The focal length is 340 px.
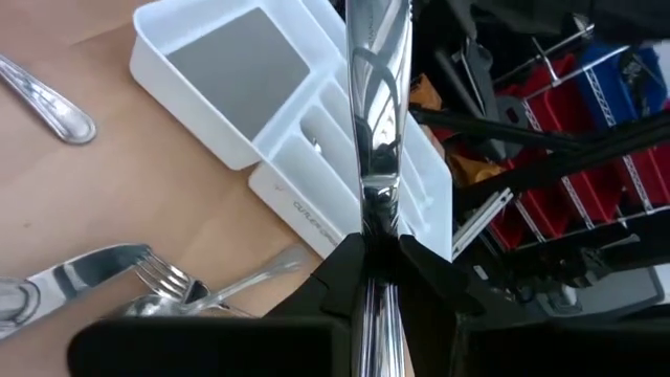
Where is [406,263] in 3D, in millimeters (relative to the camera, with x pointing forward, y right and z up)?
(86, 18, -18)

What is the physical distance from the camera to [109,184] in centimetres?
20.4

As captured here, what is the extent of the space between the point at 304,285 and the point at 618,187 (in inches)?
106.62

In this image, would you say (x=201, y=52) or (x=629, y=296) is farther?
(x=629, y=296)

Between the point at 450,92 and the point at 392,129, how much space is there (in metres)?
0.841

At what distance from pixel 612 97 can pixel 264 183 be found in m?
2.067

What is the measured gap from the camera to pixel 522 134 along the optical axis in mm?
498

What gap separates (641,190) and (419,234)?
7.551 ft

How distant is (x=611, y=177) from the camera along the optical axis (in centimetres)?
209.1

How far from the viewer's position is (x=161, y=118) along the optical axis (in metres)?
0.248

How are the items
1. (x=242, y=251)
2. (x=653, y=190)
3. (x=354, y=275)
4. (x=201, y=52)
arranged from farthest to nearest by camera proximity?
(x=653, y=190) → (x=201, y=52) → (x=242, y=251) → (x=354, y=275)

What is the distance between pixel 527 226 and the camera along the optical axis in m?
2.419

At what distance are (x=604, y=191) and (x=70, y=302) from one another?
8.777 feet

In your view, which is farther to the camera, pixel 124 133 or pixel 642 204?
pixel 642 204

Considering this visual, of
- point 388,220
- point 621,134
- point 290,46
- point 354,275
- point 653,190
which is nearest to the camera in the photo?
point 354,275

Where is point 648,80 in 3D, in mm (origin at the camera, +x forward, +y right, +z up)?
(1693, 1566, 566)

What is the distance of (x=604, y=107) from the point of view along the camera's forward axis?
170.6 cm

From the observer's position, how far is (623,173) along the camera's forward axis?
200.8cm

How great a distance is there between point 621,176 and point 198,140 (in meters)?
2.538

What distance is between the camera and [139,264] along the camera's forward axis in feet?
0.645

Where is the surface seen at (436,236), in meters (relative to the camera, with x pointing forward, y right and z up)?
(0.464, 0.134, -0.060)

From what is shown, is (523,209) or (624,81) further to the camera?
(523,209)

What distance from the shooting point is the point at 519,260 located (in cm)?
70.0
